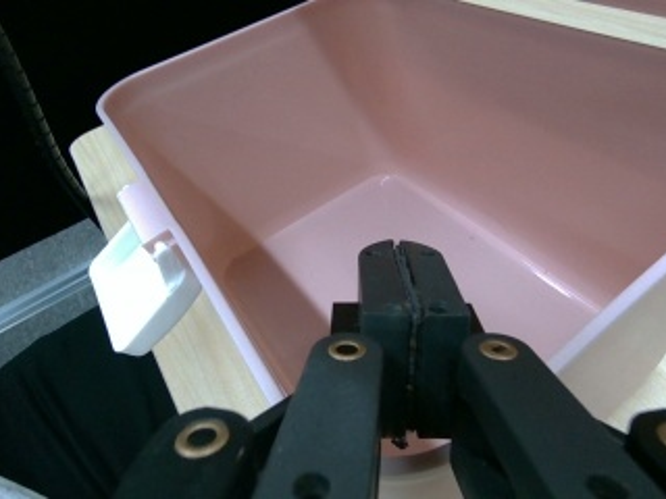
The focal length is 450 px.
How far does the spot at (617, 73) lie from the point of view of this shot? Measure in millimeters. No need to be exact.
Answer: 152 mm
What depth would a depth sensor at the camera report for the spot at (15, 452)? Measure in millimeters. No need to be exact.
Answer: 315 mm
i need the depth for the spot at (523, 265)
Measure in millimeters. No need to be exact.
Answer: 244 mm
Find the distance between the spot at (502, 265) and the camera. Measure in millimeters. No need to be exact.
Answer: 248 mm
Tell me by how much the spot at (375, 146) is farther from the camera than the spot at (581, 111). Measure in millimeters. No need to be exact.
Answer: 134 mm
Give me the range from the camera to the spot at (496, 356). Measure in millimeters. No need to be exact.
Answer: 67 mm
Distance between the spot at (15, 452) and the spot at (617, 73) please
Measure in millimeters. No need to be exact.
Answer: 405 mm
